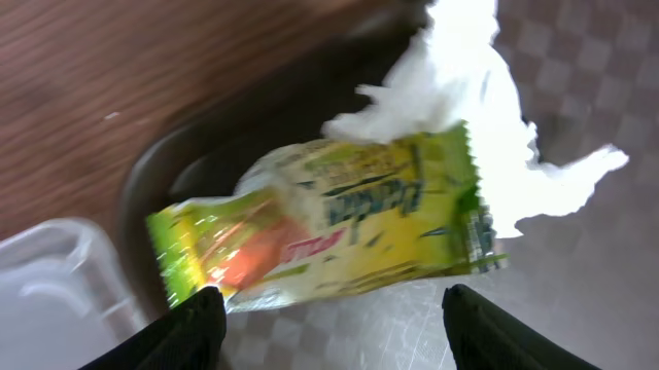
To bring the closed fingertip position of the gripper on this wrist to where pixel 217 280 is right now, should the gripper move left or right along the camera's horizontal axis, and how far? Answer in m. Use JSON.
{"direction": "left", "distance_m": 0.040}

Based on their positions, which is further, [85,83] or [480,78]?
[85,83]

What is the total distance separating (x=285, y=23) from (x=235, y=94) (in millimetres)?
36

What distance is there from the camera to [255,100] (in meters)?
0.14

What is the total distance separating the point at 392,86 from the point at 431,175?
32mm

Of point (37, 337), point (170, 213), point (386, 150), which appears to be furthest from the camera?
point (37, 337)

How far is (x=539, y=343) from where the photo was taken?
61 millimetres

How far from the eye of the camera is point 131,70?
142 mm

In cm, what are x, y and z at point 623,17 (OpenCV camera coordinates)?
(11.3, -6.5, 12.8)

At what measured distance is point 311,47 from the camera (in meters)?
0.14

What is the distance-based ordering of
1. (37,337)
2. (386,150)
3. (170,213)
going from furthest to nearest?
(37,337), (170,213), (386,150)

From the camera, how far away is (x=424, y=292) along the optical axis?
13.9 cm

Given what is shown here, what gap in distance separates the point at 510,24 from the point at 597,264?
10.3 centimetres

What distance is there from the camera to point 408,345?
14.0 centimetres

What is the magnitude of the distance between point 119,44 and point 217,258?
10.2 cm

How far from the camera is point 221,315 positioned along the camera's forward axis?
0.10m

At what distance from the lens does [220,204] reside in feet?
0.40

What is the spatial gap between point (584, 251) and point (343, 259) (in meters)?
0.10

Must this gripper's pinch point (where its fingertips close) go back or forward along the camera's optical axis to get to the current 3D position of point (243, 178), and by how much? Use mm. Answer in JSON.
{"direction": "forward", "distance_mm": 30}

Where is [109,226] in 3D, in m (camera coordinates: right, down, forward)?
(-0.096, 0.018, 0.144)

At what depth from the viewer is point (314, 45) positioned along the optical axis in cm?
13.6

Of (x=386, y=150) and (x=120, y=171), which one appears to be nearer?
(x=386, y=150)

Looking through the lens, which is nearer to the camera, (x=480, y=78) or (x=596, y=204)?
(x=480, y=78)

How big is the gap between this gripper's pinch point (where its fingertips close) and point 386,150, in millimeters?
48

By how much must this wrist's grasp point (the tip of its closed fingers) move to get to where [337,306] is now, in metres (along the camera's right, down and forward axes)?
(0.003, 0.017, 0.045)

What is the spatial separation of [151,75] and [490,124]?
0.444ft

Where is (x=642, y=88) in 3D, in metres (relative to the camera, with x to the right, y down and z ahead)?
(0.122, -0.038, 0.130)
